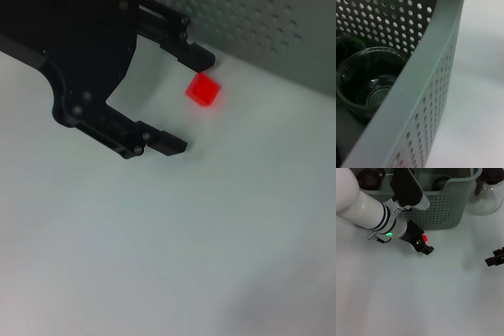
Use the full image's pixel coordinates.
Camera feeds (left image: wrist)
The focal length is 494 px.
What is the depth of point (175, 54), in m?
0.311
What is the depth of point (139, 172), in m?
0.320
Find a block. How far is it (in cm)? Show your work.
Pixel: (201, 89)
Edges: (191, 81), (215, 99)
Apparent span = sqrt((215 - 191)^2 + (99 - 81)^2) = 30 px
Actual span ≈ 1.9 cm
Distance from the camera = focal length * actual span / apparent span = 494 * 1.9 / 30 = 31.3 cm
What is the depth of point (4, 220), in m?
0.352
